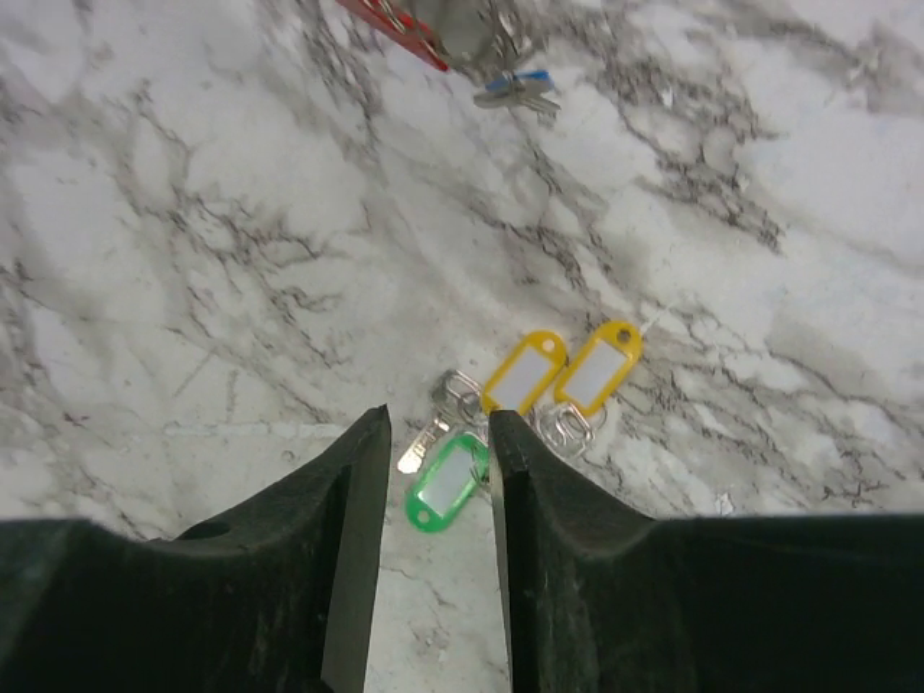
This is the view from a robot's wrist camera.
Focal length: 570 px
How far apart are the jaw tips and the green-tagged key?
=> 11.4 cm
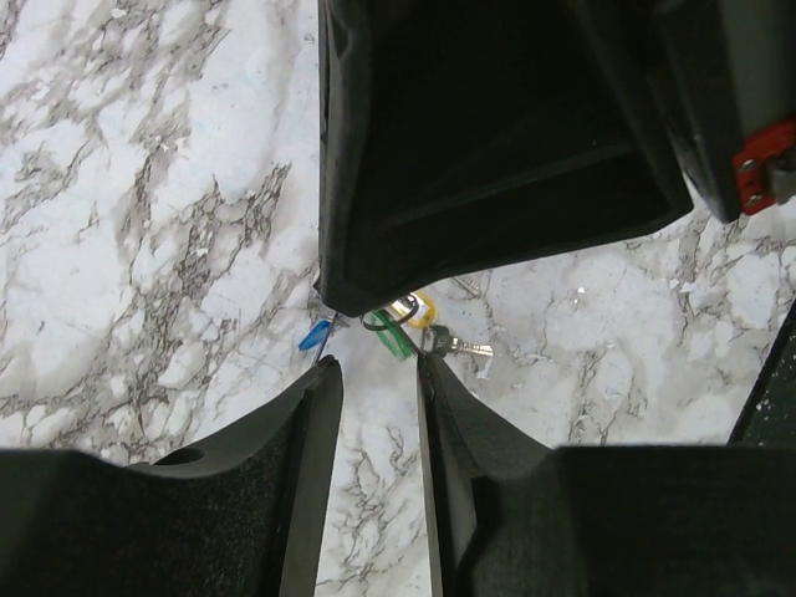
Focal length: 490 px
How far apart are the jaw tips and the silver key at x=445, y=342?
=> 20.4 cm
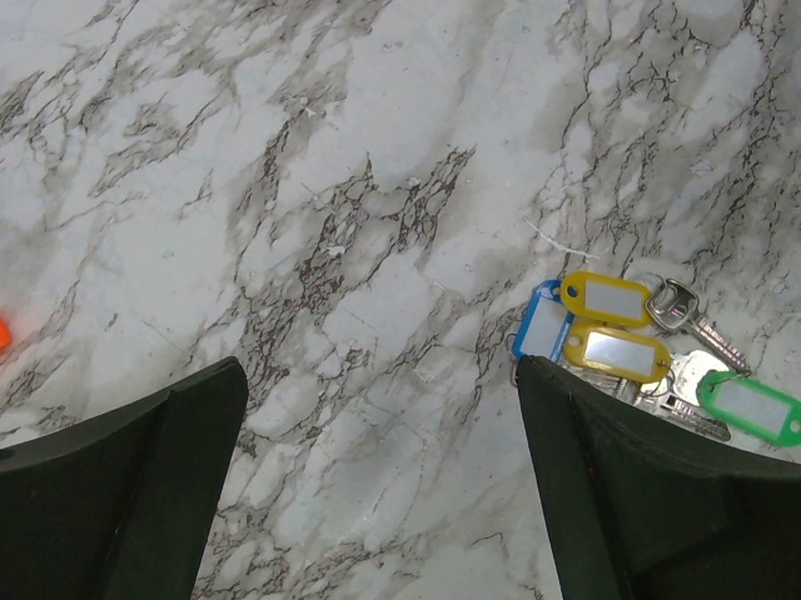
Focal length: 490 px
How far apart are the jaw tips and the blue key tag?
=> 11.3 cm
